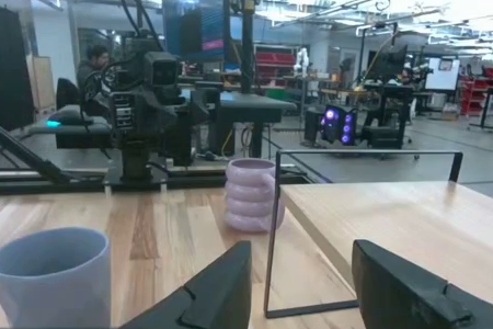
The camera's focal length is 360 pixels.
If this scene were split into depth-ordered layers for compositing, would the layer for the slate grey-blue mug seen at x=61, y=281 sit below the layer for the lilac mug seen at x=249, y=171?
no
Which direction, as seen by the camera, would carry the lilac mug seen at x=249, y=171 away from the slate grey-blue mug seen at x=61, y=281 rather than toward it: right or left?
right
Suppose the lilac mug seen at x=249, y=171 is rotated so it points at the slate grey-blue mug seen at x=61, y=281. Does it then point right or left in the camera's view?
left
A gripper starting at the camera moves straight at a fixed speed. Which of the slate grey-blue mug seen at x=61, y=281 or the lilac mug seen at x=249, y=171 takes more time to reach?
the lilac mug
